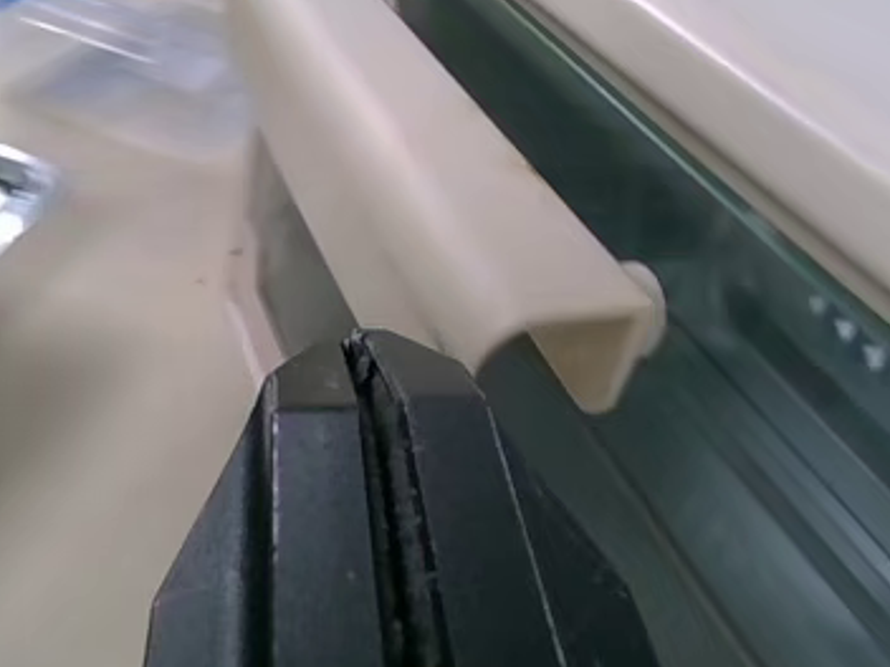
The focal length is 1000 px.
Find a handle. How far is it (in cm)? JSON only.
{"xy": [415, 170], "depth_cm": 13.6}
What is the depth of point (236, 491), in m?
0.070
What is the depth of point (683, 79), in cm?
13.8
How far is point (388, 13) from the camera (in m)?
0.181
